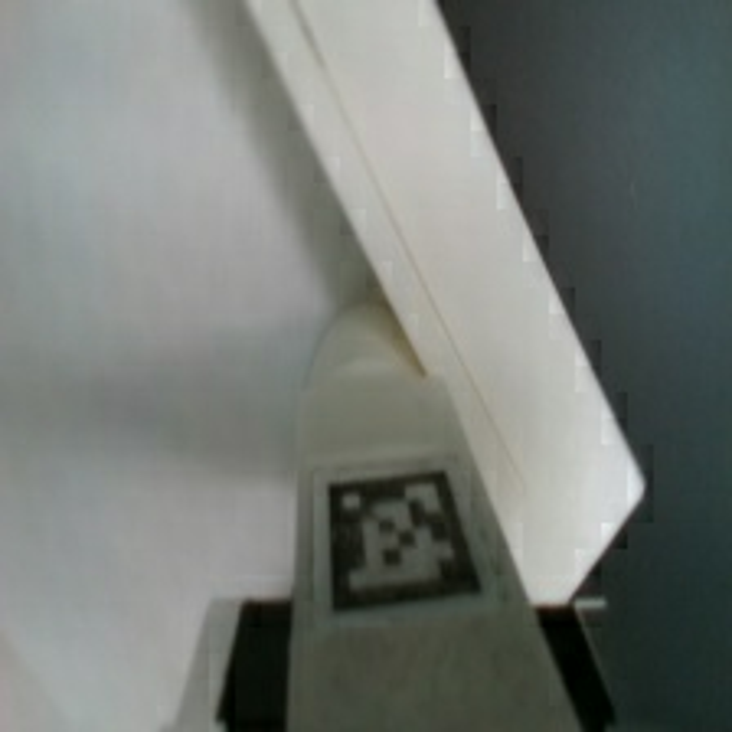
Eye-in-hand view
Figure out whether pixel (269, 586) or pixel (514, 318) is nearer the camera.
Pixel (514, 318).
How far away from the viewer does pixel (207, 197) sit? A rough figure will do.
Approximately 128 millimeters.
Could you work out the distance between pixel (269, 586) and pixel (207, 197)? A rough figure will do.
Approximately 63 millimeters.
